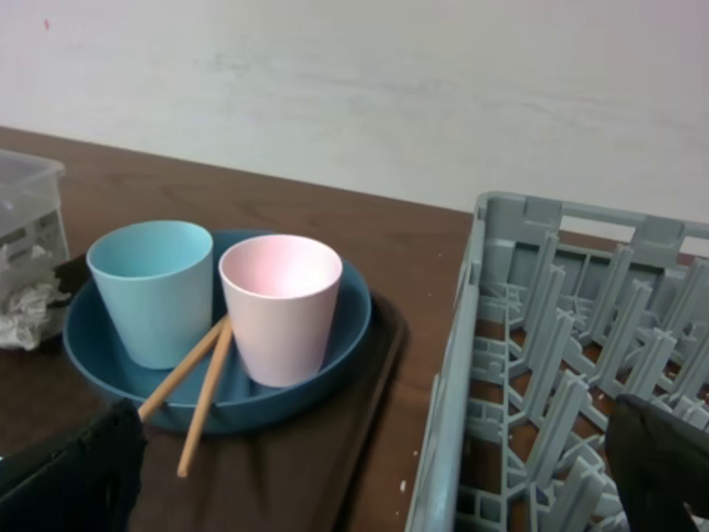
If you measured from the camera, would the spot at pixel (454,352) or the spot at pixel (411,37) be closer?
spot at pixel (454,352)
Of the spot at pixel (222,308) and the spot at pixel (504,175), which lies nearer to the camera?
spot at pixel (222,308)
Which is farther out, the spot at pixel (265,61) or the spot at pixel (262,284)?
spot at pixel (265,61)
